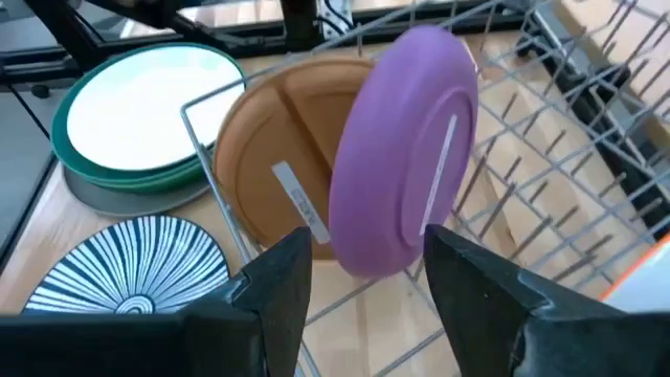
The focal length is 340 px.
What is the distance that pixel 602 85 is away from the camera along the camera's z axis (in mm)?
435

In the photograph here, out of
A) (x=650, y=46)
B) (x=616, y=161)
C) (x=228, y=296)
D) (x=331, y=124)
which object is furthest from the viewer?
(x=650, y=46)

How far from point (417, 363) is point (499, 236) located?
16.0 cm

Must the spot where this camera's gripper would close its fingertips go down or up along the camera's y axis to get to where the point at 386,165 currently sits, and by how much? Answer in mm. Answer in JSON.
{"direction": "up", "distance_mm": 28}

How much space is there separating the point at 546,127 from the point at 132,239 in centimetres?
52.8

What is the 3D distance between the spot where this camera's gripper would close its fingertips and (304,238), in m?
0.025

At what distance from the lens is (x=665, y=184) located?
1.215 feet

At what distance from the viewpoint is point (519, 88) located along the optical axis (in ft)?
1.575

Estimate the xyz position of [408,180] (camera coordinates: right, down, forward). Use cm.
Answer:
(3.3, -0.3, 15.1)

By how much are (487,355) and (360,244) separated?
0.089 m

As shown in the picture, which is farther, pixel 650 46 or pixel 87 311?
pixel 650 46

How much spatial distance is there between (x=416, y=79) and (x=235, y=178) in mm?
148

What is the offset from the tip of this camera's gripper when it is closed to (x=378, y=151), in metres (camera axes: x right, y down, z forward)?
(0.008, -0.033, 0.031)

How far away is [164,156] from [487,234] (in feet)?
1.244

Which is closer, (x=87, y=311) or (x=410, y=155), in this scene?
(x=410, y=155)

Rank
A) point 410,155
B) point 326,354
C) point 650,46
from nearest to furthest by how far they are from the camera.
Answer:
point 410,155 < point 326,354 < point 650,46

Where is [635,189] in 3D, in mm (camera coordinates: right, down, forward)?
(335, 2, 373)

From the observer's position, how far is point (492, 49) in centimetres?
53.5

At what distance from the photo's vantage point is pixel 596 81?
1.424 ft

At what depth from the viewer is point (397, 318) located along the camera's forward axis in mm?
329

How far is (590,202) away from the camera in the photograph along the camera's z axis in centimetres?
37.3

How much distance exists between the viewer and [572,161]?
1.330 feet

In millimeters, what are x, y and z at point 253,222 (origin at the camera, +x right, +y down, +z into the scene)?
(-62, 27, 262)

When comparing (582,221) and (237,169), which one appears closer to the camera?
(237,169)

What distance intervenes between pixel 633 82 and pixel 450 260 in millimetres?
553

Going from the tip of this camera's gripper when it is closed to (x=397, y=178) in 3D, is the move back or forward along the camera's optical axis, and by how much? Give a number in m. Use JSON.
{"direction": "forward", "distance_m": 0.036}

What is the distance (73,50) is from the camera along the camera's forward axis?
0.545 m
